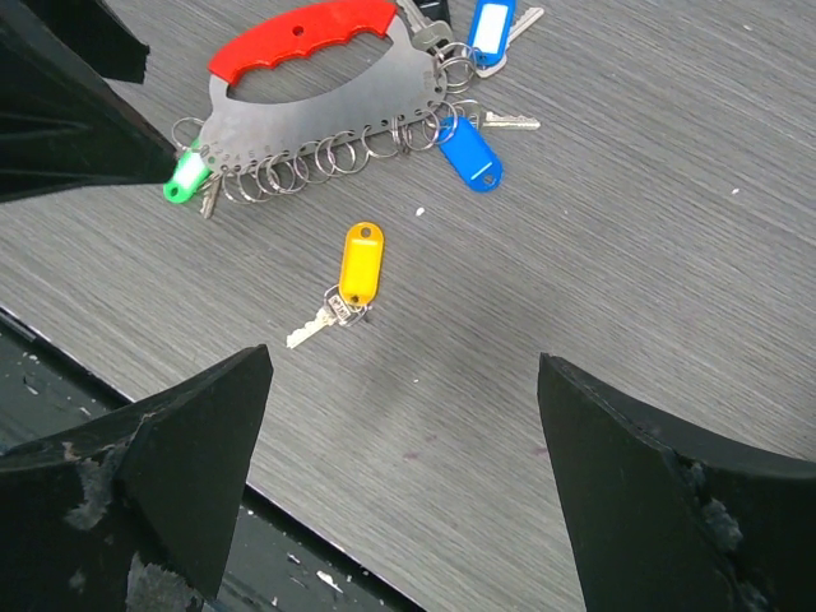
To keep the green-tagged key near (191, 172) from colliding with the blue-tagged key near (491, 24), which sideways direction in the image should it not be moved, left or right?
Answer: right
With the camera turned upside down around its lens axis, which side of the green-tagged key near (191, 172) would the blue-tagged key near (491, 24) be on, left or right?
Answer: left
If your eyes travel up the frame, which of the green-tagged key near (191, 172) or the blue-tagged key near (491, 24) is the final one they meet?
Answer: the blue-tagged key
